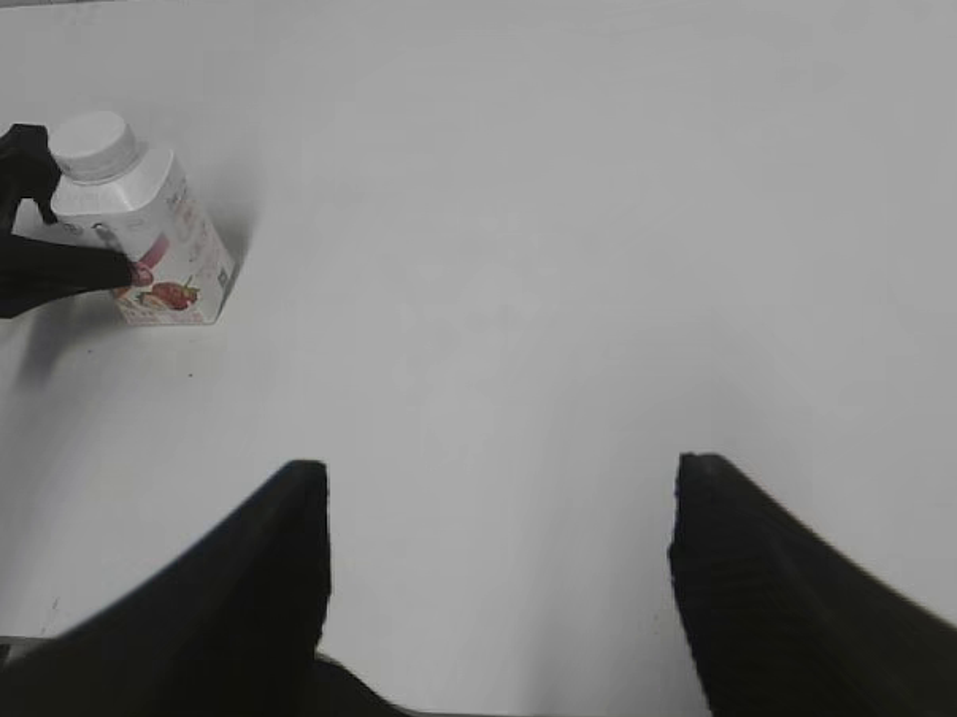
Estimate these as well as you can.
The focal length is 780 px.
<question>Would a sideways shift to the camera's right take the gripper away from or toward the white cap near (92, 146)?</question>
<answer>Away from.</answer>
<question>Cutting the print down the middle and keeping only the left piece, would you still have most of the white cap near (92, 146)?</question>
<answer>Yes.</answer>
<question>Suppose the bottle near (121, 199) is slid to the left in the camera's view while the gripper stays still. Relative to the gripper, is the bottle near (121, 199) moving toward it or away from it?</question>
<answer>Away from it.</answer>
